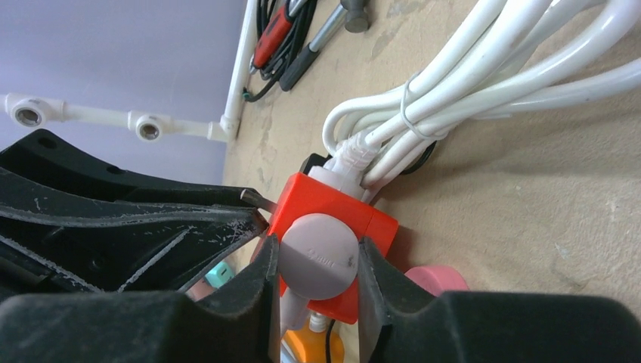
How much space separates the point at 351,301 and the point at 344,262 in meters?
0.03

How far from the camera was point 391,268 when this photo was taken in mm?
100

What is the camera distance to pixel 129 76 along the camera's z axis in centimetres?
63.6

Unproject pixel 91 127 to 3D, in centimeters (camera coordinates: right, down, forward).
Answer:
(-44.7, -11.2, 61.8)

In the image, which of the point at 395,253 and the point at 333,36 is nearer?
the point at 395,253

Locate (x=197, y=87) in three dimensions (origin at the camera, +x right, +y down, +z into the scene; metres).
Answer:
(-0.273, -0.209, 0.690)

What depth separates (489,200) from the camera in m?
0.14

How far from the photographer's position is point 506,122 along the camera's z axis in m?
0.14

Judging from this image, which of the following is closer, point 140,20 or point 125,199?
point 125,199

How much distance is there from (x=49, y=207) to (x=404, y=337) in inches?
6.15

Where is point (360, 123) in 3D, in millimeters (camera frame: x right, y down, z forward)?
(18, -32, 170)

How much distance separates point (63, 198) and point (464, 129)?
0.19m

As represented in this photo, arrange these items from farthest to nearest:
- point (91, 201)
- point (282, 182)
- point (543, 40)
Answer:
point (282, 182) > point (91, 201) > point (543, 40)

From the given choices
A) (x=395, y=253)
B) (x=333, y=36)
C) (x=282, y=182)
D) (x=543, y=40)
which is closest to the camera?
(x=543, y=40)

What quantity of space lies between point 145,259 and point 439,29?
196mm

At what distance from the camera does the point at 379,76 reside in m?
0.22

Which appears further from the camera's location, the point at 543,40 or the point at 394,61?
the point at 394,61

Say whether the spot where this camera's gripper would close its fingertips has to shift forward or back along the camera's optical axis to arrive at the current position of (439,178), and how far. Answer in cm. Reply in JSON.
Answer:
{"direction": "forward", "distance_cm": 2.2}

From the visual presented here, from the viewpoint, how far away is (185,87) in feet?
2.23

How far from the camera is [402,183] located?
0.20m

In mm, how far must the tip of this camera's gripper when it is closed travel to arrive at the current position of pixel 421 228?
61

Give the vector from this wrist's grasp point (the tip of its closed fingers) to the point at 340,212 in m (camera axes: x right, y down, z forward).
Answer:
(0.009, -0.013, 0.014)

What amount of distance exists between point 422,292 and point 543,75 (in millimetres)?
73

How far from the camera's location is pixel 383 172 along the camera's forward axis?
165 mm

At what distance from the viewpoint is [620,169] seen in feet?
0.34

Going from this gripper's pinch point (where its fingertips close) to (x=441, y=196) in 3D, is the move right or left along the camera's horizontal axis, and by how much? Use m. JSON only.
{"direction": "right", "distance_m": 0.060}

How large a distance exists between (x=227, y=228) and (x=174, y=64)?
24.67 inches
